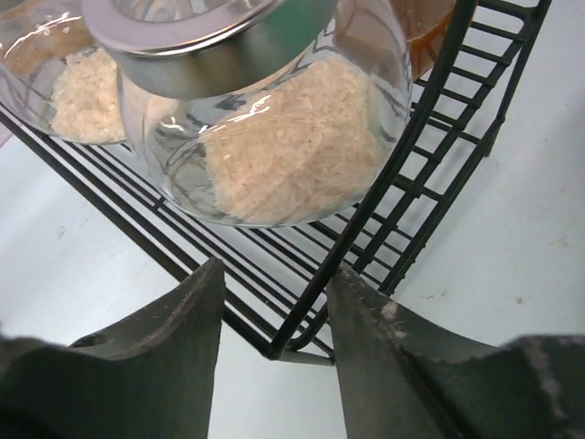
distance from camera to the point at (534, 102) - 0.314 m.
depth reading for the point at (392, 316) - 0.089 m.
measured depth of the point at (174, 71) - 0.119 m.
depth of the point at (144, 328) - 0.080 m.
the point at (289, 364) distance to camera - 0.292 m.
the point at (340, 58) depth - 0.147 m.
